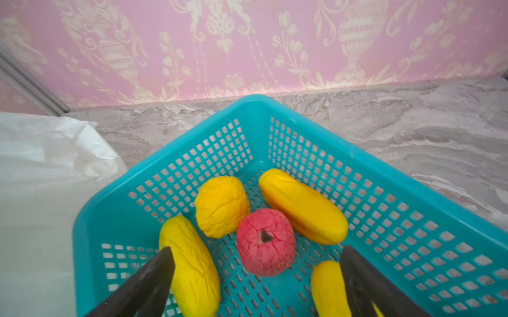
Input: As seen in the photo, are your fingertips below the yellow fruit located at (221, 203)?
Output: yes
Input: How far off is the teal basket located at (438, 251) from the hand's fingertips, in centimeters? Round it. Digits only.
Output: 17
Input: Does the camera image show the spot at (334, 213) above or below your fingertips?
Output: above
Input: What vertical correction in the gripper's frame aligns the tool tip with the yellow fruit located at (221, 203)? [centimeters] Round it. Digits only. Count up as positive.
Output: -6
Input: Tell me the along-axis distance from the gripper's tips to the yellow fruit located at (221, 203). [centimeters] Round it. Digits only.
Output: 12
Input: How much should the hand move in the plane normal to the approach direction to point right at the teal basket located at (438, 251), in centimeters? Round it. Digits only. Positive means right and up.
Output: 16, -5
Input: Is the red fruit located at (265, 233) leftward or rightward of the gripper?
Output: right
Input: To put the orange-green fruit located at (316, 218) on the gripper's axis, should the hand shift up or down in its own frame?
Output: down
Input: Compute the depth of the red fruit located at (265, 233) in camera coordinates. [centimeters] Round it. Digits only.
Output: 20
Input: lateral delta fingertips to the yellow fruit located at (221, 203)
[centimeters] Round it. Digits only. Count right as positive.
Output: -4
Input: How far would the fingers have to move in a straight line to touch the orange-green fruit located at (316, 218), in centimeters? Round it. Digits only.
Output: 14
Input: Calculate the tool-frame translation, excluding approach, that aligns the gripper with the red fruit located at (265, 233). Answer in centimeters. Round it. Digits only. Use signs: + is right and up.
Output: 1, -7
